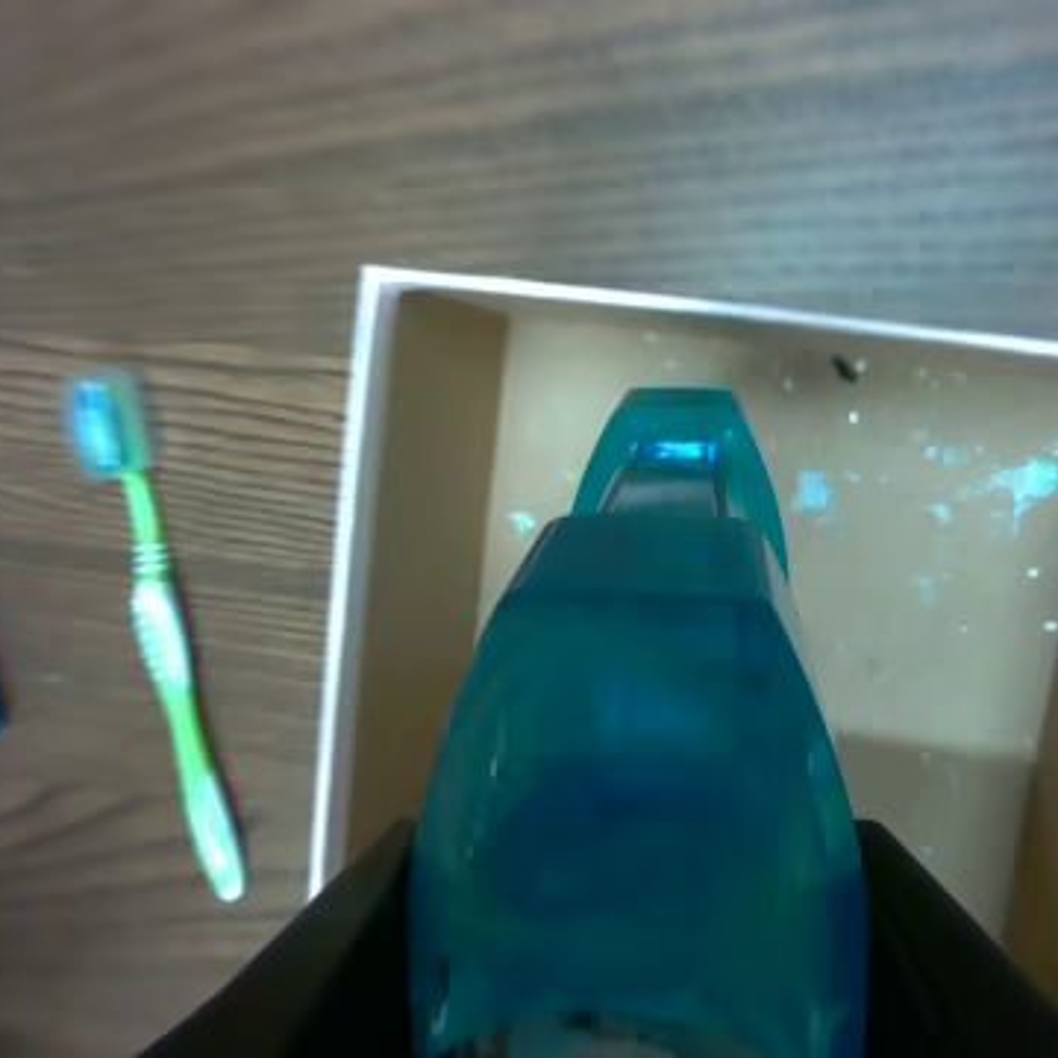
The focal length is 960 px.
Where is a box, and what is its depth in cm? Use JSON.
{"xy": [1033, 486], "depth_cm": 28.2}
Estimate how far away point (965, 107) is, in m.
0.274
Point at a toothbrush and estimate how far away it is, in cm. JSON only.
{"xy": [104, 395], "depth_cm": 30.9}
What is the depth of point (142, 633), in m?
0.324
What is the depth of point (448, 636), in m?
0.284
